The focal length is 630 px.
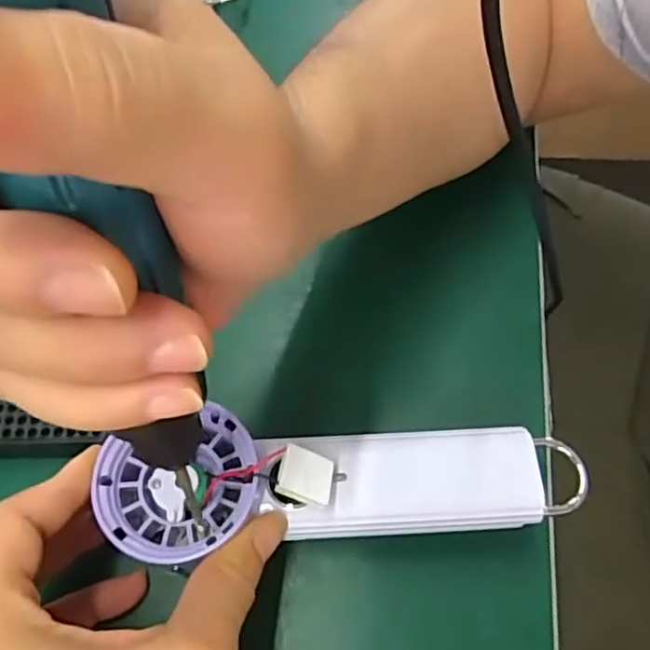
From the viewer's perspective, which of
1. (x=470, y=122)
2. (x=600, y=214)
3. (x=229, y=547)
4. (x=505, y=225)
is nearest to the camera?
(x=229, y=547)

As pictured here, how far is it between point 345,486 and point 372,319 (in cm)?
13.0

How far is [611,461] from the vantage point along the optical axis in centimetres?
46.9

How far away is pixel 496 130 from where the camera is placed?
30.8 cm

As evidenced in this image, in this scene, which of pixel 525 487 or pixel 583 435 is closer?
pixel 525 487

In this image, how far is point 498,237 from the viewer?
35.6 centimetres

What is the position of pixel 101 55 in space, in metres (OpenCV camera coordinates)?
(-0.031, -0.037, 0.087)

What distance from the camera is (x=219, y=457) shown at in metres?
0.252

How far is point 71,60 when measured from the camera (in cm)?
8.4

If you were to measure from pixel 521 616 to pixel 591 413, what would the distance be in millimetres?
256

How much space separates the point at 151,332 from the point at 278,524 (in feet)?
0.472

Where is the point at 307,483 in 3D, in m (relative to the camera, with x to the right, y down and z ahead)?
(-0.006, 0.059, 0.233)

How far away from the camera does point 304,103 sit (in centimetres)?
17.5

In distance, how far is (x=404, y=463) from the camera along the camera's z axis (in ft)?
0.847

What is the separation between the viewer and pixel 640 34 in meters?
0.275

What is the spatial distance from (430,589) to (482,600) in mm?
22

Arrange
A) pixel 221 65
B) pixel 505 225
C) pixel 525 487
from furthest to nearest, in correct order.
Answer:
pixel 505 225
pixel 525 487
pixel 221 65

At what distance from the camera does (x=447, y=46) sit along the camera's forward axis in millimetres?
257

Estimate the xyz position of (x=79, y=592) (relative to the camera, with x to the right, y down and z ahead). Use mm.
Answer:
(-102, 111, 263)

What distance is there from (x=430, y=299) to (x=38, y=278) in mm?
279

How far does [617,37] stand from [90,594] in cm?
33.5

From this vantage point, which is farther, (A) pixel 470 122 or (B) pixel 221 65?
(A) pixel 470 122

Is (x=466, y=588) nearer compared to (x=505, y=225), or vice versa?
(x=466, y=588)
